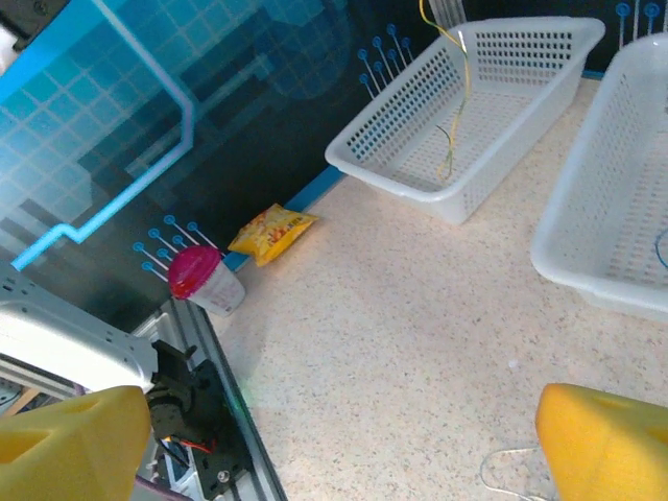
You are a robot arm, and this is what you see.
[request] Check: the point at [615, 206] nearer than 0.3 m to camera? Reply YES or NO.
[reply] NO.
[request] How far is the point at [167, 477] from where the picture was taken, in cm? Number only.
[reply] 54.8
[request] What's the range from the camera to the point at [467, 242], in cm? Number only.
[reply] 54.4
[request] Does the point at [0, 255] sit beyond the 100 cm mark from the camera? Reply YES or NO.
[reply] NO.
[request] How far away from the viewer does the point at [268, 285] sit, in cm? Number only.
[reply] 68.4
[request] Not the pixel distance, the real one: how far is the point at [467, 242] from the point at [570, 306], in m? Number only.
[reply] 0.153
